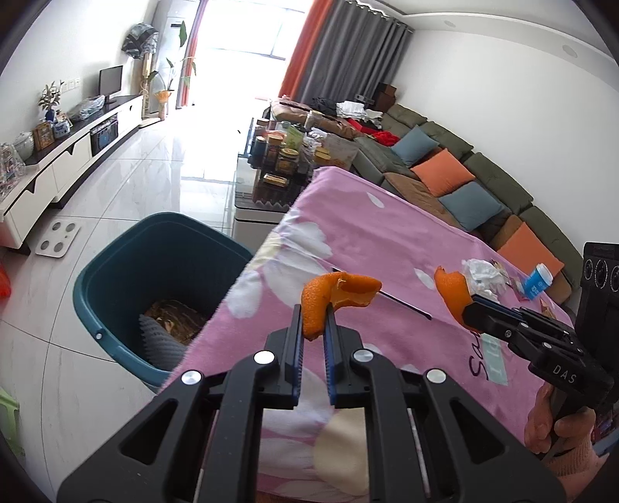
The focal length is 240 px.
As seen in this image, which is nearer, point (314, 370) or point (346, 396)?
point (346, 396)

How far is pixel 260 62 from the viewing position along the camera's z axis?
112.77 inches

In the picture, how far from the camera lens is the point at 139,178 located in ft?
4.427

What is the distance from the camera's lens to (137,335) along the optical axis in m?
0.282

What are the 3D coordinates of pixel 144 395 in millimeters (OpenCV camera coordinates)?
(-570, 495, 540)

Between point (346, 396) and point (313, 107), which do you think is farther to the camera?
point (313, 107)

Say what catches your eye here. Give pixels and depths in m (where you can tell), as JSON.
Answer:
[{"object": "small blue-and-white cup", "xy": [538, 283]}, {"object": "dark teal bin", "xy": [116, 279], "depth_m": 0.231}, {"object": "thin dark stick", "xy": [406, 305], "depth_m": 0.230}, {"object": "crumpled white tissue", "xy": [482, 275], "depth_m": 0.307}, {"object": "pink flowered blanket", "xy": [368, 240], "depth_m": 0.295}]

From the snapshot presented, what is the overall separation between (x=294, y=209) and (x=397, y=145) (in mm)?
2286

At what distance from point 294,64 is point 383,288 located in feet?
11.778

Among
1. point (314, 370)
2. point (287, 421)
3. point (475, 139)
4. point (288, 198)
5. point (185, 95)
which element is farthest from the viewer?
point (185, 95)

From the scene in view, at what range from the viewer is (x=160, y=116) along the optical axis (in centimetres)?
216.8

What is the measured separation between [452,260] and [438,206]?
1384 mm

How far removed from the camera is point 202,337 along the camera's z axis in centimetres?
14.9

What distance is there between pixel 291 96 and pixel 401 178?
2.296 meters

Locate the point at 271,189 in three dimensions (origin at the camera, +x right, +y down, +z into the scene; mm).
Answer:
(-170, -248, 962)

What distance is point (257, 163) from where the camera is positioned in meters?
1.088

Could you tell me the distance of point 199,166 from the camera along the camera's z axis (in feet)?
5.573

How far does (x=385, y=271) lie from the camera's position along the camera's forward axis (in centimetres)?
26.3
